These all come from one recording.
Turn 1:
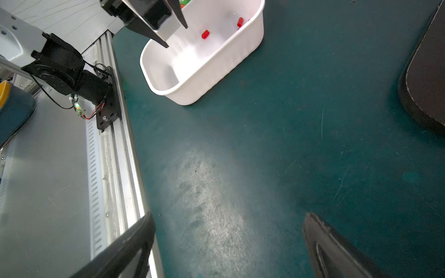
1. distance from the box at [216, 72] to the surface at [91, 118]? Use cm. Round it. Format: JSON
{"result_cm": 40}
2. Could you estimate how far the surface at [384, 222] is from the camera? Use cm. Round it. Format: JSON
{"result_cm": 17}
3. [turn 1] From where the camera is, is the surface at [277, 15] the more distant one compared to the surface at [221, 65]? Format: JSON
{"result": true}
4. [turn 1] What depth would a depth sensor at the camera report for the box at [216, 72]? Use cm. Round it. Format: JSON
{"result_cm": 28}
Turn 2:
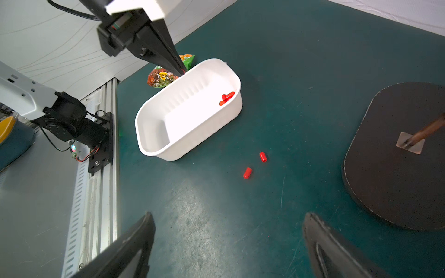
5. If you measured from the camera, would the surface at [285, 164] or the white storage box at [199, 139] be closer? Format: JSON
{"result": "surface at [285, 164]"}
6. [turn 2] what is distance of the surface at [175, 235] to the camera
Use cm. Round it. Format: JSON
{"result_cm": 29}
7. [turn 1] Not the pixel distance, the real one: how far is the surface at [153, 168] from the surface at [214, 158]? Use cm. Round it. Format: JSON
{"result_cm": 13}
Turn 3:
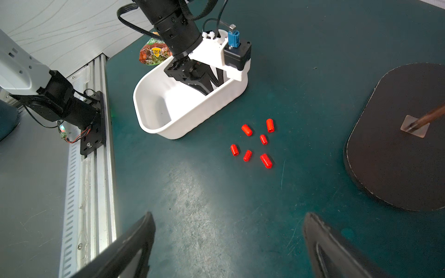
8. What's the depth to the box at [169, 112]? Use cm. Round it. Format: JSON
{"result_cm": 39}
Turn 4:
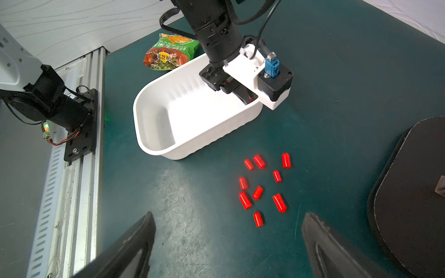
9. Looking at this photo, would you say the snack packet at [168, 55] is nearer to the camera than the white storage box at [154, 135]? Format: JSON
{"result": false}
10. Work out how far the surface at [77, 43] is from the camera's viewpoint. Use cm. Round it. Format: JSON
{"result_cm": 55}
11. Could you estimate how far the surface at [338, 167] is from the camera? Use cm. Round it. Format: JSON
{"result_cm": 26}
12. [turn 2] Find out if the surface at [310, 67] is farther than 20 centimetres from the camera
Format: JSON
{"result": true}
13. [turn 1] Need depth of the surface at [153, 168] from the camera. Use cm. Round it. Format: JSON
{"result_cm": 31}
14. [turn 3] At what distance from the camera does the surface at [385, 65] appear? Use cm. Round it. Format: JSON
{"result_cm": 29}
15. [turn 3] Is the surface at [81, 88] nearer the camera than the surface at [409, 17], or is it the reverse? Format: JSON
{"result": "surface at [409, 17]"}
